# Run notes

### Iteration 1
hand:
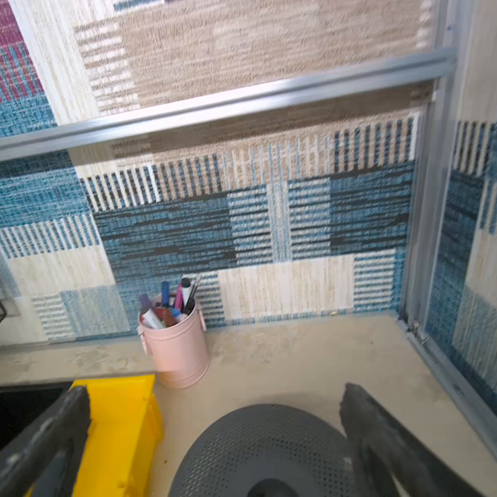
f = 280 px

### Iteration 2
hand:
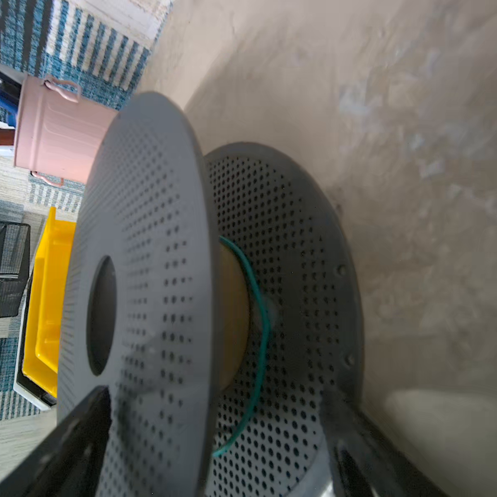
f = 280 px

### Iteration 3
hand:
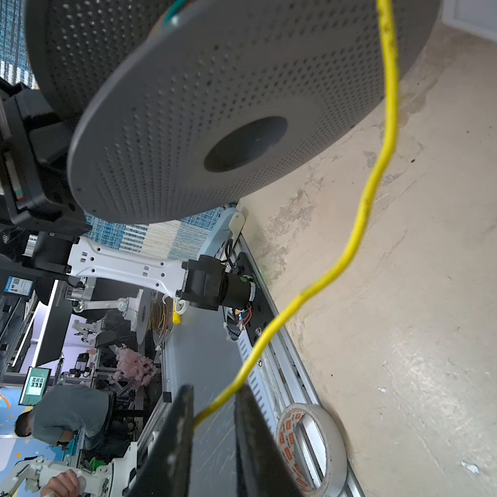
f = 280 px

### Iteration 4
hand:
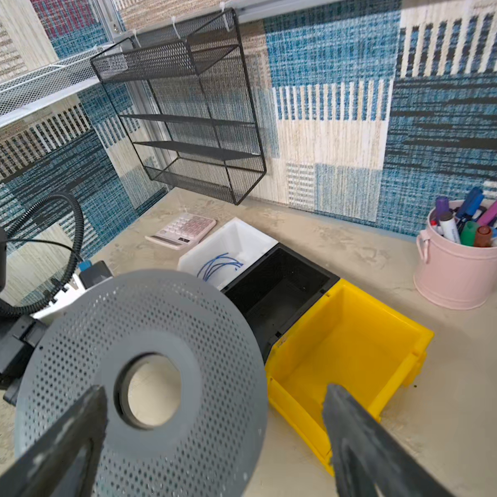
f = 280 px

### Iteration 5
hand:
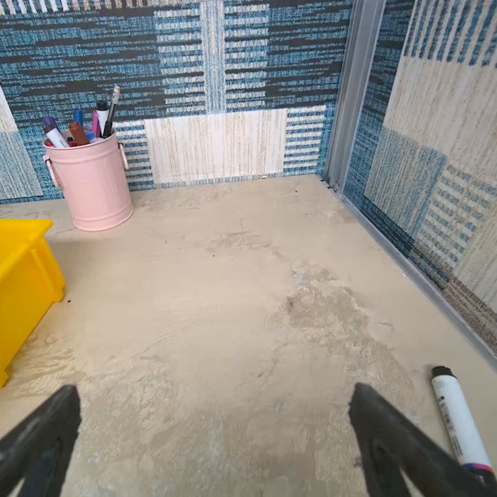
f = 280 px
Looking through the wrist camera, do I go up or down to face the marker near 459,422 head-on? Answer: Down.
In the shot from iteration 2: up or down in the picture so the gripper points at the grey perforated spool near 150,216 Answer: Up, as the camera sees it.
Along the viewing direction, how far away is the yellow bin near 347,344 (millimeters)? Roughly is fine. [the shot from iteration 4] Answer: Approximately 412mm.
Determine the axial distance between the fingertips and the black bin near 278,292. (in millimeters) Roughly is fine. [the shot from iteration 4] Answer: 355mm from the fingertips.
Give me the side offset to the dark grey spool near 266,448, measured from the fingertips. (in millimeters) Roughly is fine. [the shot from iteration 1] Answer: 57mm to the right or so.
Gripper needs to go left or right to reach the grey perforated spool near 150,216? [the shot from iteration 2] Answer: Left, I think.
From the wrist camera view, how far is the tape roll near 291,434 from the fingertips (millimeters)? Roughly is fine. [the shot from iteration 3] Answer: Close to 354mm.
